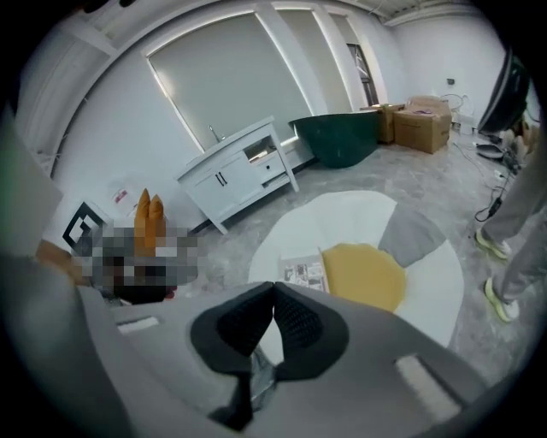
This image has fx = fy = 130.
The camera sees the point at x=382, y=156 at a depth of four feet.
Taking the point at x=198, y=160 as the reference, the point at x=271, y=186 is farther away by one foot.
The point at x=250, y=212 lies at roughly five feet from the camera.
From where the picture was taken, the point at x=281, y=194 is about five feet away.
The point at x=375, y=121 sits four feet from the camera.
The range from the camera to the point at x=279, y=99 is four feet.
